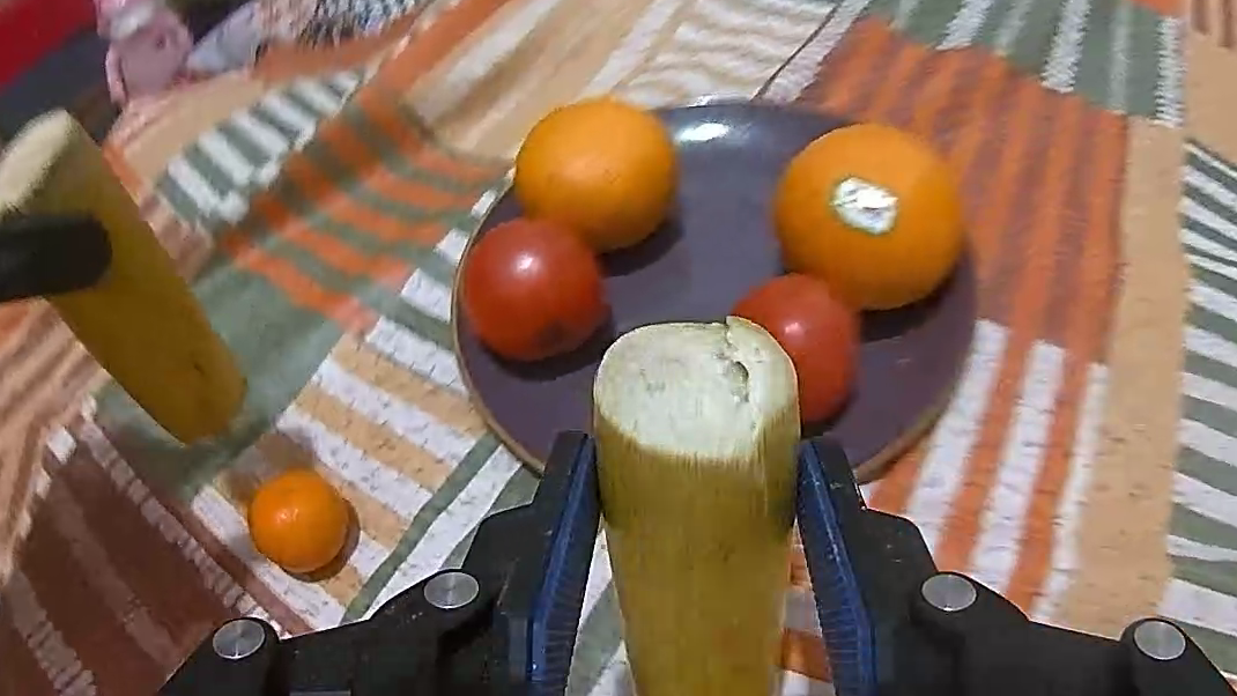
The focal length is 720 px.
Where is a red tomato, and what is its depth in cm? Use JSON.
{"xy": [817, 328], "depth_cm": 20.8}
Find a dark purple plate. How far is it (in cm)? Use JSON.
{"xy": [715, 245], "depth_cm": 28.7}
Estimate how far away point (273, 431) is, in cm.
23.8
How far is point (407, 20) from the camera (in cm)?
52.7
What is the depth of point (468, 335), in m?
0.25
